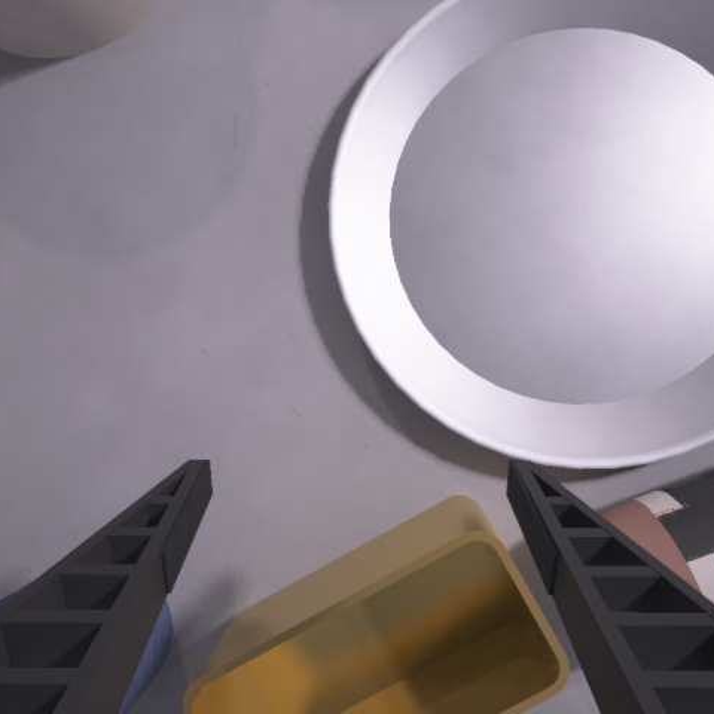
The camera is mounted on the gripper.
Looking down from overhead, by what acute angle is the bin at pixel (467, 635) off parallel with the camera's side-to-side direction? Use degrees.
29°
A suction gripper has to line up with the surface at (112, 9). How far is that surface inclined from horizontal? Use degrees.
90°
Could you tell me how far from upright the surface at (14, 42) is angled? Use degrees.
0°
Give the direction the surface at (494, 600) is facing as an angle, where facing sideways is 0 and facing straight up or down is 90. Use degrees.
90°
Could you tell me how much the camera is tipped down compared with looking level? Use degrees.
86°
